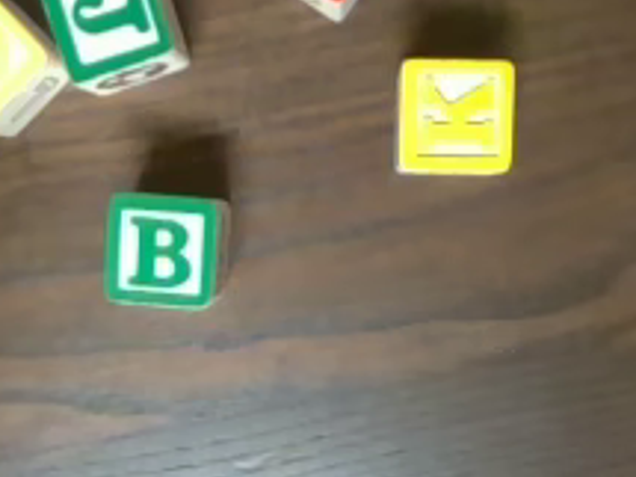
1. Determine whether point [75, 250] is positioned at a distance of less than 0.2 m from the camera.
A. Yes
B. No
B
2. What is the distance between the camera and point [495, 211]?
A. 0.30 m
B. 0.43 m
A
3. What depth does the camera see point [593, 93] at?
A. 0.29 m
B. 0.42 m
A
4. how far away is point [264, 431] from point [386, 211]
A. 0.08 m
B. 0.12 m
A
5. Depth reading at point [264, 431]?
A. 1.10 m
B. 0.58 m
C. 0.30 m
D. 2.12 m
C
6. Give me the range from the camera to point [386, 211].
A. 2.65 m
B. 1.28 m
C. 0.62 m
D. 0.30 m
D
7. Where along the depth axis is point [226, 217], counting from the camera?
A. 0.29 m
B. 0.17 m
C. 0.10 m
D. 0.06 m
A
